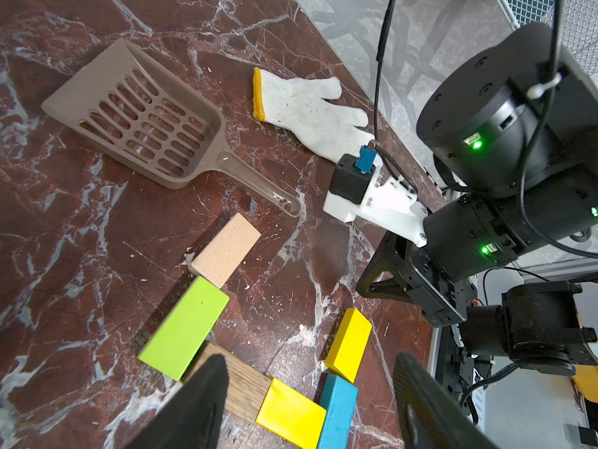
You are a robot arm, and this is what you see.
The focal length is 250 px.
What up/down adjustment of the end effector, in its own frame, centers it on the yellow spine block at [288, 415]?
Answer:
down: 13.0 cm
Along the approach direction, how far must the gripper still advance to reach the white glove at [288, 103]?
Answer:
28.6 cm
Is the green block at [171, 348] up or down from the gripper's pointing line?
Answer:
down
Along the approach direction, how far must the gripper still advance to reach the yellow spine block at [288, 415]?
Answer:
5.2 cm
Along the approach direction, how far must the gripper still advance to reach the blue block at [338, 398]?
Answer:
7.6 cm
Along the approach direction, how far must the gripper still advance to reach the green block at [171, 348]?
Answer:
5.4 cm
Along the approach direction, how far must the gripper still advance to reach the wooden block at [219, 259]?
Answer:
10.9 cm
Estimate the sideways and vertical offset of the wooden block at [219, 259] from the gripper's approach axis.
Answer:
left: 7.5 cm, down: 3.0 cm
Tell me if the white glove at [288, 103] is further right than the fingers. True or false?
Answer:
false
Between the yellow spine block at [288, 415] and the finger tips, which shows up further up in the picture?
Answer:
the finger tips
